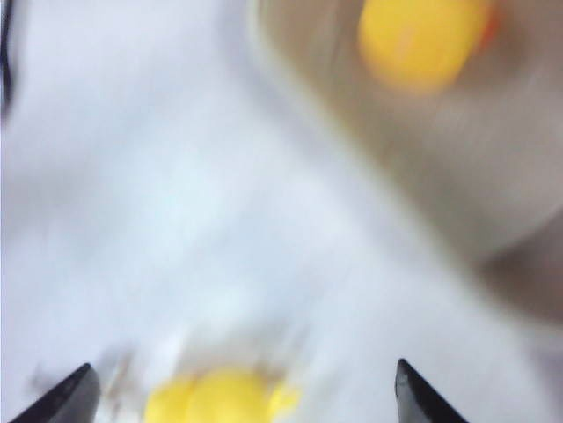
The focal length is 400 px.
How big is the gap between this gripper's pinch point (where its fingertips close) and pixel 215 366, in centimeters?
10.8

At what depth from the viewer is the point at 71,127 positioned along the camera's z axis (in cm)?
21.0

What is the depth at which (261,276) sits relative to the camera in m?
0.194

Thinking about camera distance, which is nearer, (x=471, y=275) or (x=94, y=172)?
(x=471, y=275)

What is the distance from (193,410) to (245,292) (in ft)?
0.179

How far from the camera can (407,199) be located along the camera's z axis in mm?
187

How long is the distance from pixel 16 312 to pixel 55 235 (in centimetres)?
4.5

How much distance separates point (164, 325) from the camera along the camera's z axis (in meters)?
0.198

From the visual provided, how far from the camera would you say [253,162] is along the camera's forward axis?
0.197 m

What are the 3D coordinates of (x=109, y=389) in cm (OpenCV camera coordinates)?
(-8.8, 8.9, 20.0)

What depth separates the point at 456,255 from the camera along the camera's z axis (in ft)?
0.600

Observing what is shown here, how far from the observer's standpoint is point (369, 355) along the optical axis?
0.185 meters

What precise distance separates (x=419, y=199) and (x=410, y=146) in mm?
25

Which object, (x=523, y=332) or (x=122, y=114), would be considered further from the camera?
(x=122, y=114)

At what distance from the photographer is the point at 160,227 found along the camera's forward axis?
0.201m

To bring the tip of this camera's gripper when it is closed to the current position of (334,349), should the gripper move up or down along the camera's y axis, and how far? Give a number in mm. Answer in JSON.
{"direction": "down", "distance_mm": 28}

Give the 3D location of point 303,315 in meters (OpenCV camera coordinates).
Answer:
(0.008, 0.050, 0.190)

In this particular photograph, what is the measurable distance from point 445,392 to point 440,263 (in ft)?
0.188

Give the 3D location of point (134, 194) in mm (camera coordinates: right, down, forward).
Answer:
(-77, -8, 204)

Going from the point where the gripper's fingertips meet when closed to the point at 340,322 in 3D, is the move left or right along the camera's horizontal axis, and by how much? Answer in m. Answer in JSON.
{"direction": "right", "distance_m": 0.034}

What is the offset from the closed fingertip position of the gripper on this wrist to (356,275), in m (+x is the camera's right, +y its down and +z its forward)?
(0.042, -0.007, 0.092)

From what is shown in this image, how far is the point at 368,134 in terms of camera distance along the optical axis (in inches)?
7.52

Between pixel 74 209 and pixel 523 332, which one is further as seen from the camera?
pixel 74 209

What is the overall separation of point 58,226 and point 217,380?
0.372 ft

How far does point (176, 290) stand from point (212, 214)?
0.041m
